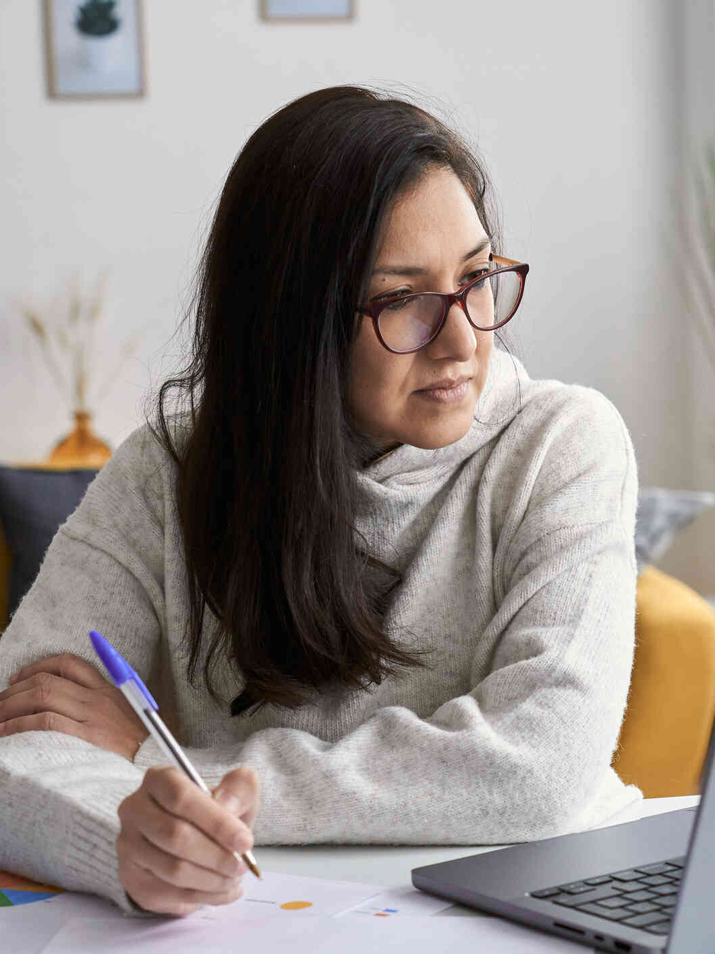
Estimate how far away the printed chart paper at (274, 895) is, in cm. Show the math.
Endpoints: (190, 919), (381, 888)
Actual size ≈ 11.3 cm
Size in pixels = √((381 − 190)² + (919 − 888)²) = 193 px
Focal length ≈ 1330 px
Depth = focal length × actual size / size in pixels = 1330 × 11.3 / 193 = 77.9 cm
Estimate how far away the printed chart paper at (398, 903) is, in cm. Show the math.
Endpoints: (344, 911), (453, 913)
Actual size ≈ 6.2 cm
Size in pixels = √((453 − 344)² + (913 − 911)²) = 109 px
Depth = focal length × actual size / size in pixels = 1330 × 6.2 / 109 = 75.7 cm
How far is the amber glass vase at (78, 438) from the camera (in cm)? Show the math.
Endpoints: (50, 452), (111, 452)
Actual size ≈ 15.9 cm
Size in pixels = 111 − 50 = 61 px
Depth = focal length × actual size / size in pixels = 1330 × 15.9 / 61 = 346.7 cm
